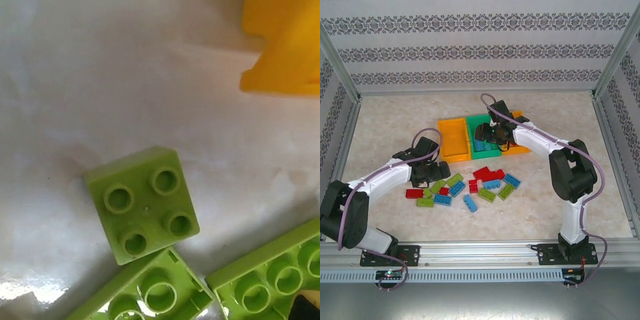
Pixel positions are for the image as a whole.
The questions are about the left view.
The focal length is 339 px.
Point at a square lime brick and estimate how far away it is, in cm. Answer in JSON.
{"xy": [141, 203], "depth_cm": 11.2}
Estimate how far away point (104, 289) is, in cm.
12.9
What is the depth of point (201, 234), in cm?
14.1
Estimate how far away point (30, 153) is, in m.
0.121
